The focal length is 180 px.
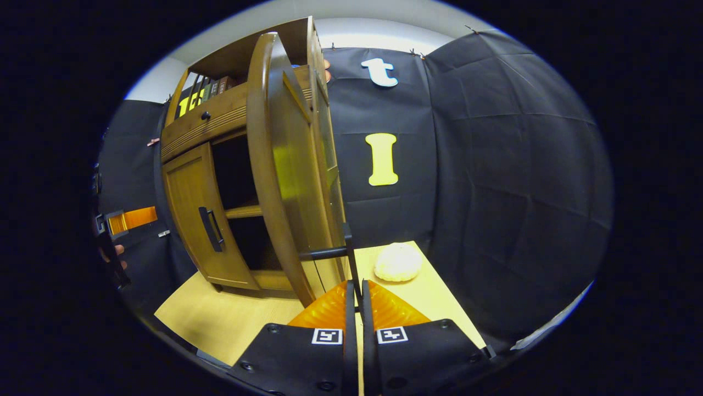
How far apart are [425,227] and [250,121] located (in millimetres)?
1077

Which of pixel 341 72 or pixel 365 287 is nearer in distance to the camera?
pixel 365 287

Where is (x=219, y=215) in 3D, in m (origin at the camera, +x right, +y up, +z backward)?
(-0.348, -0.039, -0.367)

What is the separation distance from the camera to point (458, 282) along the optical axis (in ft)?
2.542

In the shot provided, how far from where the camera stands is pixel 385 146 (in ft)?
2.836

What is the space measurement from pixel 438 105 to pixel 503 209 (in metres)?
0.728

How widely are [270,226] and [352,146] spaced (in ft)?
2.585

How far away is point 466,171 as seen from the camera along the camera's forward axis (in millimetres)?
727

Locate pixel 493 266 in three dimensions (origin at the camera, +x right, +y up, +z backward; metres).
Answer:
(0.649, -0.335, -0.569)

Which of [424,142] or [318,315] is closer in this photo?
[318,315]

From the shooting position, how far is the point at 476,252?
68.0 cm

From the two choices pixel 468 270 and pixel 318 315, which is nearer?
pixel 318 315

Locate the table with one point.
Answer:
(219, 319)

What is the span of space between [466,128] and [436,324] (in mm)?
919

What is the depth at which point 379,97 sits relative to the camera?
2.607 ft

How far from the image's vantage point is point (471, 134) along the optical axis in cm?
63.8

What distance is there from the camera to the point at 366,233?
3.193ft

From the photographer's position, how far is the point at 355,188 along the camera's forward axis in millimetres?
900
